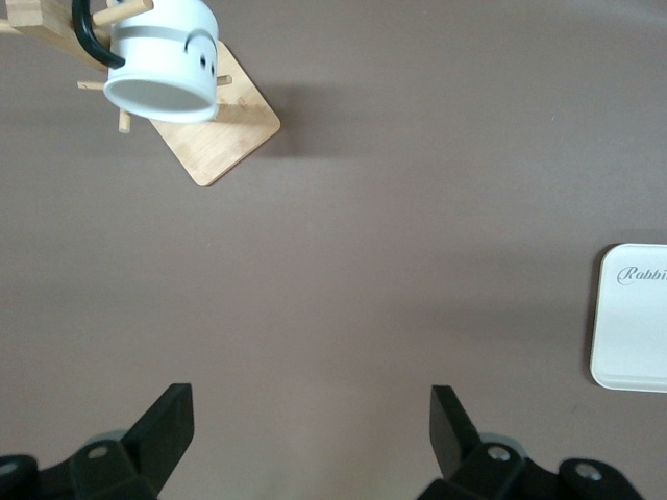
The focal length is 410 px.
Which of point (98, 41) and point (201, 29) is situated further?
point (201, 29)

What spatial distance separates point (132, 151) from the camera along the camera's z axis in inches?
24.81

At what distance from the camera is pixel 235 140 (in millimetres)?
606

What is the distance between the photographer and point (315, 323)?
2.095ft

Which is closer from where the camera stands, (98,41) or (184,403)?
(184,403)

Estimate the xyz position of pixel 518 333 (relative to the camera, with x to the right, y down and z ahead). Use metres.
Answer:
(0.277, 0.122, 0.614)

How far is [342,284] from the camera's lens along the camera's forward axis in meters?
0.63

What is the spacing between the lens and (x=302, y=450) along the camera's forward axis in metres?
0.67

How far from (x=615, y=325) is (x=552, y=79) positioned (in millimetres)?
372

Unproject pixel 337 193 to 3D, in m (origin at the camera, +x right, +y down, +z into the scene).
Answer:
(0.000, -0.092, 0.611)

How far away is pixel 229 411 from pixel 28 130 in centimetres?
55.8

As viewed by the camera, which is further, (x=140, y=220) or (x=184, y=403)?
(x=140, y=220)

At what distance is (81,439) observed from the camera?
698 millimetres

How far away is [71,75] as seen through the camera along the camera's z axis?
0.62m

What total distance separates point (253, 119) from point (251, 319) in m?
0.31

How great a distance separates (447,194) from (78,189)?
58.2 cm

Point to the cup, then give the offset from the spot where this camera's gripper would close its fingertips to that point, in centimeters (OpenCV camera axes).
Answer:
(161, 63), offset (-12.8, -21.3, 15.2)

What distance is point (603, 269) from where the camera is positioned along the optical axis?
23.11 inches
